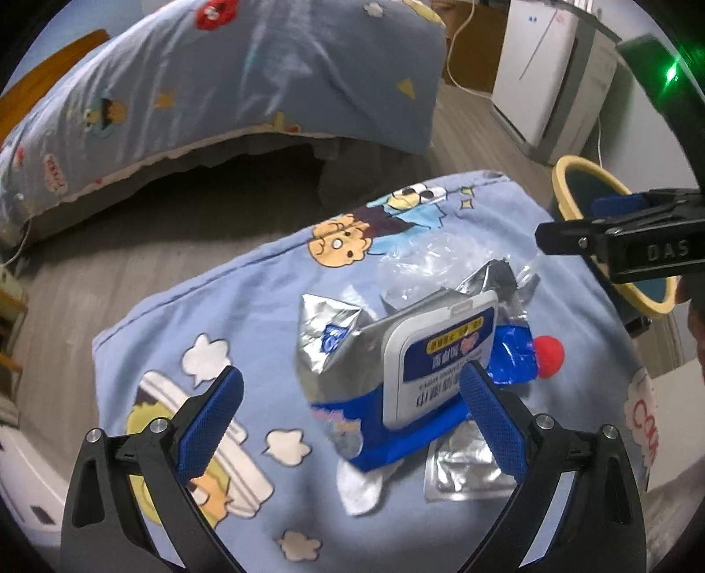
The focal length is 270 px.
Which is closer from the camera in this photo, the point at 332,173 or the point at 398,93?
the point at 398,93

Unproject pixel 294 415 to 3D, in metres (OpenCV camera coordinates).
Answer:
(-0.040, 0.085, 0.169)

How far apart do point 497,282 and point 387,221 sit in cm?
11.5

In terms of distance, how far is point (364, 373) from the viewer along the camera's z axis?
0.110 m

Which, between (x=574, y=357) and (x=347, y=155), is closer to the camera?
(x=574, y=357)

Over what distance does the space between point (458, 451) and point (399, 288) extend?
12.1cm

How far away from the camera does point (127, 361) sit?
0.176 meters

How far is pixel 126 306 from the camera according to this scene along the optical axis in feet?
1.536

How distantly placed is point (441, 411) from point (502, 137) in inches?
38.81

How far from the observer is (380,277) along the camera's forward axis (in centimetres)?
20.9

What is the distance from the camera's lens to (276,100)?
32.6 centimetres

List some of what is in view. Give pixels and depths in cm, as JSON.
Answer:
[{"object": "blue cartoon cloth", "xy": [265, 318], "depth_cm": 20.1}]

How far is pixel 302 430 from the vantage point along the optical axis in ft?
0.540

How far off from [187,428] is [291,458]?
115 mm

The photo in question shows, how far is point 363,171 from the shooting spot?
51.3 centimetres

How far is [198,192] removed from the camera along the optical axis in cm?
61.7

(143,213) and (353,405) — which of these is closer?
(353,405)

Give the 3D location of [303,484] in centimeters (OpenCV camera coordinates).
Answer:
(-3.3, 12.9, 14.6)
